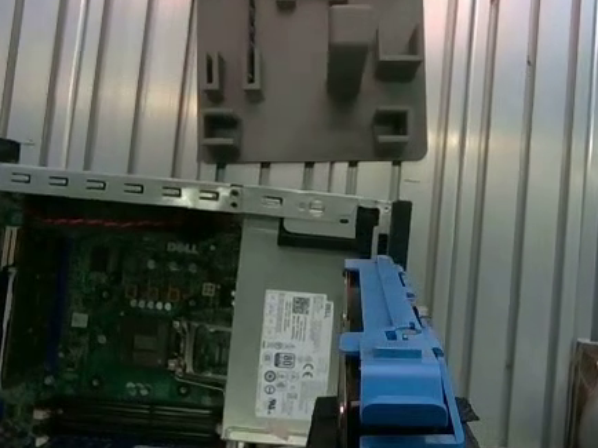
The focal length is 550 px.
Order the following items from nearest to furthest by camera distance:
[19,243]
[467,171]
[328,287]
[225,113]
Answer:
[328,287] < [19,243] < [225,113] < [467,171]

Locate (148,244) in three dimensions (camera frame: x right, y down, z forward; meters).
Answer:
(-0.129, 0.018, 0.487)

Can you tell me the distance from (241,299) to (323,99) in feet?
0.752

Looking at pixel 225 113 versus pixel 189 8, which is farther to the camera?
pixel 189 8

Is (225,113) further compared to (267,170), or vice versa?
(267,170)

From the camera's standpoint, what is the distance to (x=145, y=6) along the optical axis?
0.515m

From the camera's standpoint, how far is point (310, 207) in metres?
0.328

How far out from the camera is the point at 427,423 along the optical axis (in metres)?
0.117

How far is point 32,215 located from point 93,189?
0.157m

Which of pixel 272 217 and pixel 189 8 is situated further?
pixel 189 8

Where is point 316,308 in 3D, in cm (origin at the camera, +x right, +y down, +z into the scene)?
(1.1, 5.2, 33.8)

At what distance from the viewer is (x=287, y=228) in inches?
12.98

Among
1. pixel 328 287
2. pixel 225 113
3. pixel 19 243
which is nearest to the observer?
pixel 328 287

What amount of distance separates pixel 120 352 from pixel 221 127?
21.1 centimetres

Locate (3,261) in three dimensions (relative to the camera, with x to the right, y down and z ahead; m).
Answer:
(-0.247, 0.031, 0.482)

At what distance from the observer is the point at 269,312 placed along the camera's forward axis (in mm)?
340

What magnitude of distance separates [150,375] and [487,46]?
1.396 ft

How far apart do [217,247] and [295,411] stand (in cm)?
18.5

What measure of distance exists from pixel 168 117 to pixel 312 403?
298 millimetres

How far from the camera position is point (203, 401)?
1.580 feet

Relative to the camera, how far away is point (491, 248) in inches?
19.25

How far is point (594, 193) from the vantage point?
48.5 cm

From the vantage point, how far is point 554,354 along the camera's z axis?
0.483m
